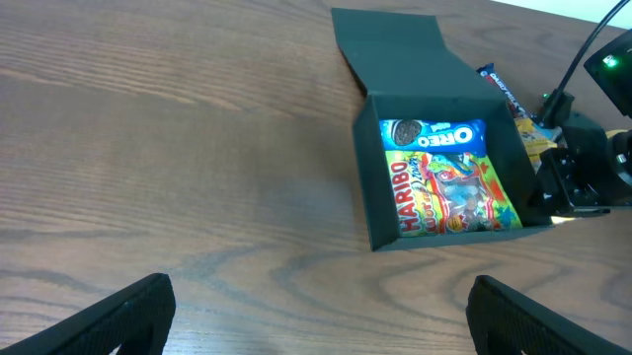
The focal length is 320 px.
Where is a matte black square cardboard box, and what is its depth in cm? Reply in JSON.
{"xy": [418, 83], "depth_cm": 44.5}
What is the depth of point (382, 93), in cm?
41.8
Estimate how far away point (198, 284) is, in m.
0.351
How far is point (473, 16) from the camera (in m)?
0.611
